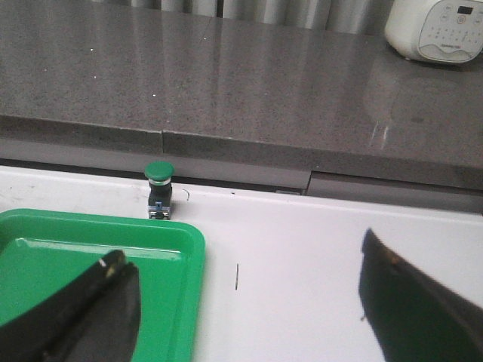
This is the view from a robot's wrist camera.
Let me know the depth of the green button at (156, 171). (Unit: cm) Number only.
48.0
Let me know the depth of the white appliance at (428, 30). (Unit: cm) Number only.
80.1
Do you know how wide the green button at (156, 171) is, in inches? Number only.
1.4
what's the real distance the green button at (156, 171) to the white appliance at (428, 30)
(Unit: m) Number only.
0.674
